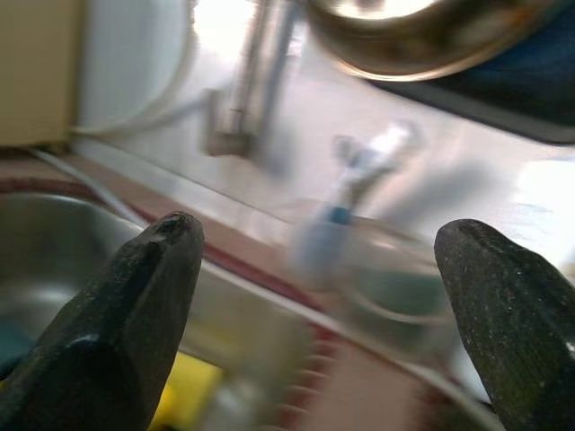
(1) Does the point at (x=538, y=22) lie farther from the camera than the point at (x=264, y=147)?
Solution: No.
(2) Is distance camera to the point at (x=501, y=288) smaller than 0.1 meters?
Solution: Yes.
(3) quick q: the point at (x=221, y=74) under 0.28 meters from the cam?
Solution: No.
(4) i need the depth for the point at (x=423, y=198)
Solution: About 0.373 meters.
